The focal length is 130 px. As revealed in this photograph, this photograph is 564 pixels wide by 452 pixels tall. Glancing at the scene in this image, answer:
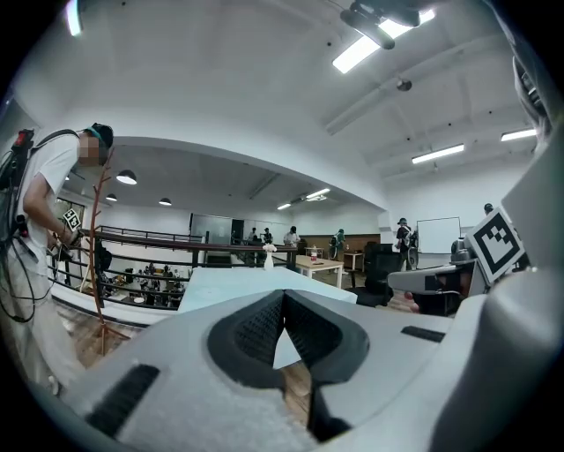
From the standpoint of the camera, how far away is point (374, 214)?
4.22m

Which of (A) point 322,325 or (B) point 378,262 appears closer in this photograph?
(A) point 322,325

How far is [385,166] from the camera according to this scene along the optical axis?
135.56 inches

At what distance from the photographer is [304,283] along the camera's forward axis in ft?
3.31

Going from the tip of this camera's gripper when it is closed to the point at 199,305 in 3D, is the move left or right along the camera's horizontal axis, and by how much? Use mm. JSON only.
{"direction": "left", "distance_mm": 409}

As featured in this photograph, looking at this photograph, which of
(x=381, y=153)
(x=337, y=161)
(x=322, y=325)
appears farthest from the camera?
(x=381, y=153)

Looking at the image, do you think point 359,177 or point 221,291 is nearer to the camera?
point 221,291

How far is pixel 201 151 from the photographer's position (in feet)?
4.71

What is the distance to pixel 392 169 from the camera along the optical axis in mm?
3511

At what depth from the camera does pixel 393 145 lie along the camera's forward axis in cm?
253.9

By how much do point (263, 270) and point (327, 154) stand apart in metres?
2.46

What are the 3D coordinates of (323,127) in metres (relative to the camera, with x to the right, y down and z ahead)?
(0.926, -2.148, 2.480)

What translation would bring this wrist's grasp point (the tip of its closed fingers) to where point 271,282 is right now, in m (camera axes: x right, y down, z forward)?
(-0.087, 0.405, 0.892)

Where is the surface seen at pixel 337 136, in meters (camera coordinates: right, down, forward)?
(1.310, -2.103, 2.685)

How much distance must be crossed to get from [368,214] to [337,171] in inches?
115.39

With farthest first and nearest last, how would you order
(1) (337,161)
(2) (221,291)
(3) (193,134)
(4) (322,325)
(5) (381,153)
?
(5) (381,153), (1) (337,161), (3) (193,134), (2) (221,291), (4) (322,325)

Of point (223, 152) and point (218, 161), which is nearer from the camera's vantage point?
point (223, 152)

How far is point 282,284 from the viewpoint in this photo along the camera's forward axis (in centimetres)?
96.9

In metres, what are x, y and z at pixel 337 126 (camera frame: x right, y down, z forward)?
(1.189, -2.085, 2.323)

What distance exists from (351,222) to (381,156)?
2.66 m

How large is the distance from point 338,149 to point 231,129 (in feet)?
7.63

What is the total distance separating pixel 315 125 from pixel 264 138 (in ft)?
4.45

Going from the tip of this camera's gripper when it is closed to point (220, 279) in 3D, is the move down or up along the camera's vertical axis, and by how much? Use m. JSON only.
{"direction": "down", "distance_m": 0.376}

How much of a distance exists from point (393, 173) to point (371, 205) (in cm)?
191.0

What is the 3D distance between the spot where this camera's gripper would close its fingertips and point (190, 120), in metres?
2.16

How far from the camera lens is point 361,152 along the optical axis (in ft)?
10.14

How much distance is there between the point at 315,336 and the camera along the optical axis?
0.07m
